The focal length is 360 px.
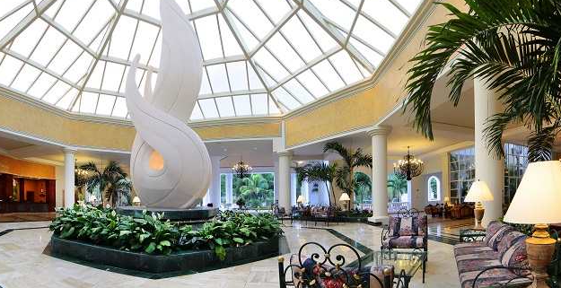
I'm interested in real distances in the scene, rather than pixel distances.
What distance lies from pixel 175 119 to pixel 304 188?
25472 mm

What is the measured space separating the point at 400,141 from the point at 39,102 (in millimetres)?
16646

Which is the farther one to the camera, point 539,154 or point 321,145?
point 321,145

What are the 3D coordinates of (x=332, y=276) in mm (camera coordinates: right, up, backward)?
(339, -868, -2368)

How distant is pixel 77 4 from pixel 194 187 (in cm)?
825

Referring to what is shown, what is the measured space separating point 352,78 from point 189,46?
698 centimetres

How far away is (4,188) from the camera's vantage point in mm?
21904

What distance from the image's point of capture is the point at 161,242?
568 cm

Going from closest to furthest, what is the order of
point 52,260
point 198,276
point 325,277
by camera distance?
1. point 325,277
2. point 198,276
3. point 52,260

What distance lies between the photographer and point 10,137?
14.6 metres

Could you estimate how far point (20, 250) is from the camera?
7564mm

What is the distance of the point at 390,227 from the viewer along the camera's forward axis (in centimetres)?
646

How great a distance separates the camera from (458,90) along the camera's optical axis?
12.9ft

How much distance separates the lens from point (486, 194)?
18.6 ft

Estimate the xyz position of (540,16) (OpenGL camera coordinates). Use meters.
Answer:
(1.56, 0.76, -2.22)

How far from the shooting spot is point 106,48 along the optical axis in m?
14.5

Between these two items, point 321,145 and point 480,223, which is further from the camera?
point 321,145

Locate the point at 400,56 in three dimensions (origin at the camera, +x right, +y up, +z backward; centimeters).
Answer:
(346, 251, -1055)

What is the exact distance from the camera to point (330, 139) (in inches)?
602

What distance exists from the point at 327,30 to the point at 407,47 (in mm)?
2987

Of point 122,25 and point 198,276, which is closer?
point 198,276

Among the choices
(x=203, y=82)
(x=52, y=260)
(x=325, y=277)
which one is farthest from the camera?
(x=203, y=82)

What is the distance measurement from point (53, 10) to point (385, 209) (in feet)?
43.6
